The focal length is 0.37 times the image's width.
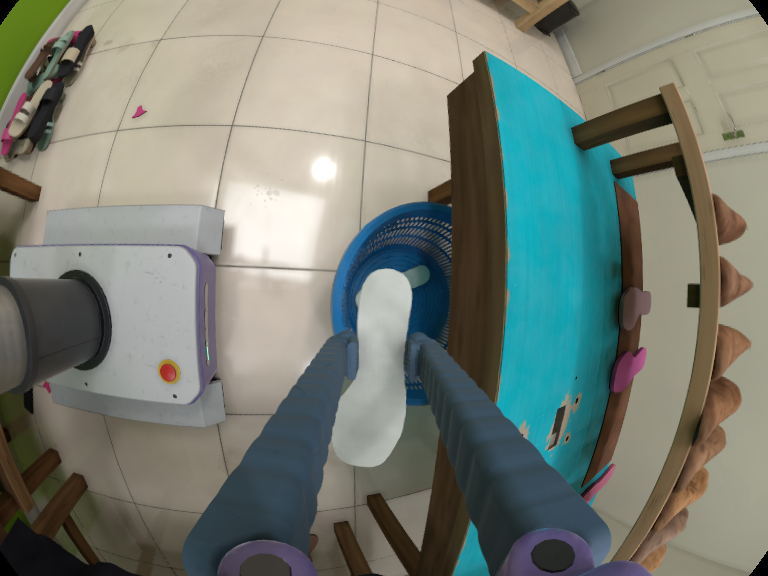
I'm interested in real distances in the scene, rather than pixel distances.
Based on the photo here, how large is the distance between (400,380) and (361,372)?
4.4cm

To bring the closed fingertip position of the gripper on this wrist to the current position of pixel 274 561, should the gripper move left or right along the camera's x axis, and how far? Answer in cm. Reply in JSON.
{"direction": "left", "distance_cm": 1.7}

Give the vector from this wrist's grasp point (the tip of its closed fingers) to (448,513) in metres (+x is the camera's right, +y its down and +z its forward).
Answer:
(0.102, 0.279, 0.034)

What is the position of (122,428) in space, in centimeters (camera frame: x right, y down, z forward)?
(-77.4, 41.6, 49.4)

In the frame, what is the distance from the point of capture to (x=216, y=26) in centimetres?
54.9

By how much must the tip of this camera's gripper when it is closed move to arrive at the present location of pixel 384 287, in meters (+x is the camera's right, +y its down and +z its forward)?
(0.002, -0.072, 0.004)

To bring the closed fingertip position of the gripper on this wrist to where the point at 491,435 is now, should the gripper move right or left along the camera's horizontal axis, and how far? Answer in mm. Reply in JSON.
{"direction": "right", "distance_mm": 43}

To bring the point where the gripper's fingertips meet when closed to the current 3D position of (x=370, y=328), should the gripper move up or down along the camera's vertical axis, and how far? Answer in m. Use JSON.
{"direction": "up", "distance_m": 0.028}

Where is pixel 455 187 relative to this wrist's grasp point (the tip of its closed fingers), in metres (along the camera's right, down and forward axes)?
(0.103, -0.214, 0.078)

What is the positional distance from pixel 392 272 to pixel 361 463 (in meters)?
0.237

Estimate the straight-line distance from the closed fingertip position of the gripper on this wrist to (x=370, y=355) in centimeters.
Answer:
1.4

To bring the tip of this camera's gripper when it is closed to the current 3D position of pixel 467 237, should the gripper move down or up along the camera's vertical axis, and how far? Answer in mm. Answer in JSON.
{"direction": "up", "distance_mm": 137}

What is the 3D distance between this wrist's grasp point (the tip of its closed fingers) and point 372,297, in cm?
6.2

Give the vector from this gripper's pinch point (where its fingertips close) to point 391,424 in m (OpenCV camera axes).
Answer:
(0.011, 0.088, 0.006)

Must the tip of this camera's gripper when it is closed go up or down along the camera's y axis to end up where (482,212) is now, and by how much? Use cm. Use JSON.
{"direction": "up", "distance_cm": 16.4}

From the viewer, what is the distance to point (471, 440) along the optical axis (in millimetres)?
93

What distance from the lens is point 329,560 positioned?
0.726 m

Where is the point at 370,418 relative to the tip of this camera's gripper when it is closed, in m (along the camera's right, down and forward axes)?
(-0.014, 0.079, 0.005)

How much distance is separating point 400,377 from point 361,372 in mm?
43

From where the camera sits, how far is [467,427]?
102mm
